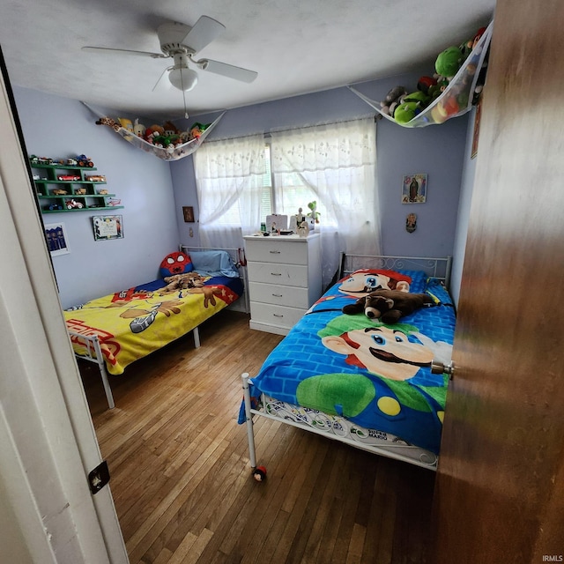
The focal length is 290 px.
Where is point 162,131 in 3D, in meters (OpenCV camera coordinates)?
(-1.41, -1.77, 3.41)

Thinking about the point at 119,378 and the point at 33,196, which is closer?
the point at 33,196

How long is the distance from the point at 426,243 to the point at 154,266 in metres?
3.37

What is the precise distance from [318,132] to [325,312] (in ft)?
6.61

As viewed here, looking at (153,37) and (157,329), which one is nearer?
(153,37)

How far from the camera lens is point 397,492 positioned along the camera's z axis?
4.99ft

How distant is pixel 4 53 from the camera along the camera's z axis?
2.04 meters

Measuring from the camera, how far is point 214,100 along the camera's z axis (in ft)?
10.4

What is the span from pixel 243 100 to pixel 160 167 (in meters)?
1.48

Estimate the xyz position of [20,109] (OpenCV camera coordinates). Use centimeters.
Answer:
(-229, -151, 254)

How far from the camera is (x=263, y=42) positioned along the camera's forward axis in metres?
2.05

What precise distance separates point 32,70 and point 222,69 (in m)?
1.59

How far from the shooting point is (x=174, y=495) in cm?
156

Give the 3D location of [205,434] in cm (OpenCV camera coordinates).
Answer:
(-52, 103, 196)

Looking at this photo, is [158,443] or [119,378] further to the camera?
[119,378]

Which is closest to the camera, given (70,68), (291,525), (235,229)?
(291,525)

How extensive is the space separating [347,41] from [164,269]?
10.4 ft

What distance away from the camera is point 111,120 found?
3086 millimetres

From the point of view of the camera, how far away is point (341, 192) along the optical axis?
125 inches

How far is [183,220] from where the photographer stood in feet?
13.7

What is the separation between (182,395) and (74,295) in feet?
5.66

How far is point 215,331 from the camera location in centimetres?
350

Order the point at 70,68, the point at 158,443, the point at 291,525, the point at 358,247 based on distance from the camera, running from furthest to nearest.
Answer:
the point at 358,247 > the point at 70,68 > the point at 158,443 > the point at 291,525
